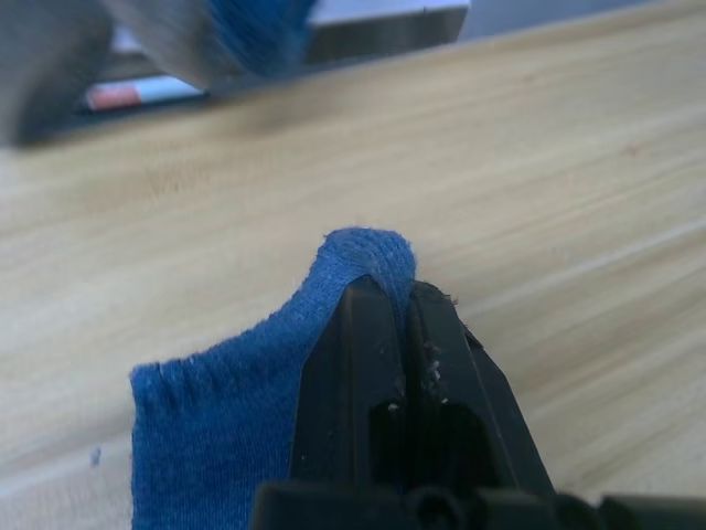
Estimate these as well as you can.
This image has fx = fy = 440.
Q1. What's the distance to the surface at (395, 210) from the camera position?
A1. 14.0 cm

Q2. Assess if the surface at (626, 391) is at a larger distance from the camera than the surface at (389, 321).
A2. yes

Q3. What's the front-to-back distance from the surface at (162, 483) to the surface at (360, 252), relative to the camera?
A3. 2.4 cm

Q4. Tell me if the surface at (95, 356) is beyond 8 cm from the camera.
A4. yes

Q5. From the surface at (389, 321), how far is the surface at (306, 118)?
A5. 10.4 cm

